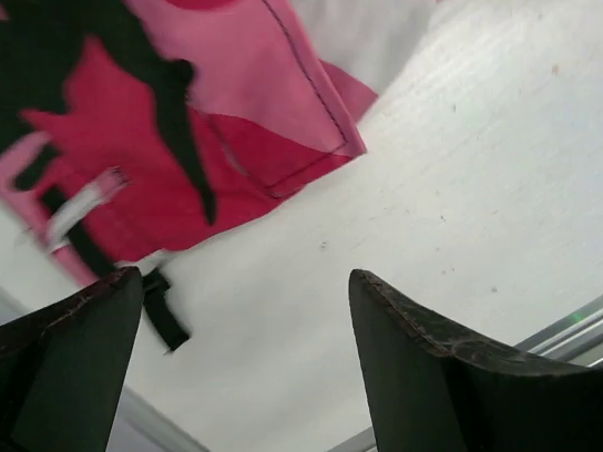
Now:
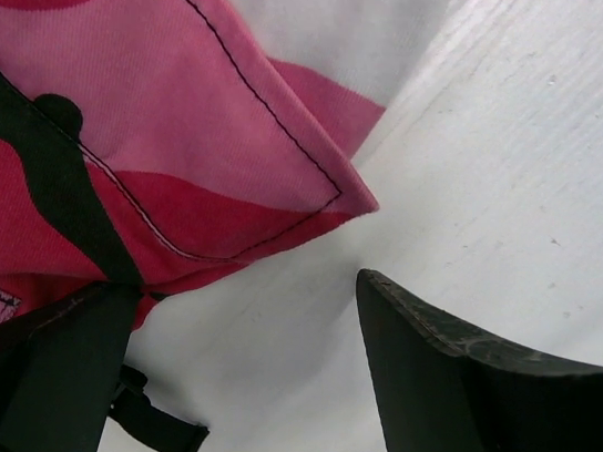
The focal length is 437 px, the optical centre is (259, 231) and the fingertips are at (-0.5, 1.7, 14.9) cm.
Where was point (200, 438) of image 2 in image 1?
[183, 338]
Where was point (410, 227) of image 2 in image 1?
[352, 187]
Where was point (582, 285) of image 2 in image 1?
[456, 253]
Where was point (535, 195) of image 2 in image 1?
[434, 182]
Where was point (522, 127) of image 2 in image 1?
[432, 135]
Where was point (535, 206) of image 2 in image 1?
[433, 190]
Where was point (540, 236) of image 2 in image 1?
[433, 212]
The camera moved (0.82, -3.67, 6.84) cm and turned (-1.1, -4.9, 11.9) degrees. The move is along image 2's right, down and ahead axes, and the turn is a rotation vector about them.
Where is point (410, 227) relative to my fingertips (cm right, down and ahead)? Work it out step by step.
Match in image 1: (352, 187)
Lens distortion: small
Without the rotation = (352, 187) rotated by (1.1, 4.9, -11.9) degrees = (380, 155)
Disparity in y = 155 - 227 = -72 px
Pixels from centre = 155 - 231 = -76 px
Depth = (focal length * move down - pixels from centre * move ahead) / disparity = (437 * (-3.67) - (-76) * 6.84) / (-72) = (-1603.79 - (-519.84)) / (-72) = -1083.95 / (-72) = 15.1 cm
Right of the camera = (x - centre x) * depth / focal length = (410 - 259) * 15.1 / 437 = 5.2 cm
Down from the camera = (y - centre y) * depth / focal length = (227 - 231) * 15.1 / 437 = -0.1 cm
Offset = (right, down, depth) - fingertips = (5.2, -0.1, 15.1) - (-0.5, 1.7, 14.9) = (5.7, -1.8, 0.2) cm
If I closed now, would that point be between the fingertips? no
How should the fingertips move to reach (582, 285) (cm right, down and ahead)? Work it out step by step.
Match in image 1: (456, 253)
Lens distortion: small
Without the rotation = (456, 253) rotated by (1.1, 4.9, -11.9) degrees = (502, 199)
Disparity in y = 199 - 285 = -86 px
Pixels from centre = 199 - 231 = -32 px
Depth = (focal length * move down - pixels from centre * move ahead) / disparity = (437 * (-3.67) - (-32) * 6.84) / (-86) = (-1603.79 - (-218.88)) / (-86) = -1384.91 / (-86) = 16.1 cm
Right of the camera ~ 12.1 cm
Down from the camera ~ 2.0 cm
Offset = (right, down, depth) - fingertips = (12.1, 2.0, 16.1) - (-0.5, 1.7, 14.9) = (12.6, 0.3, 1.2) cm
If I closed now, would that point be between the fingertips? no
